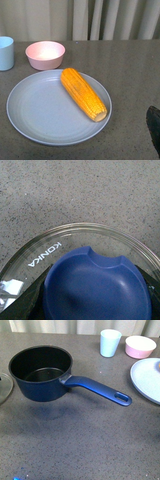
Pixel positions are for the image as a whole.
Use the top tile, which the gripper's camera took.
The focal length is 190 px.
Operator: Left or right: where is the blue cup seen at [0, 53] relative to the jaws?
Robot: left
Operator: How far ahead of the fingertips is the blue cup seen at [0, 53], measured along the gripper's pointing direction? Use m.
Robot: about 0.391 metres
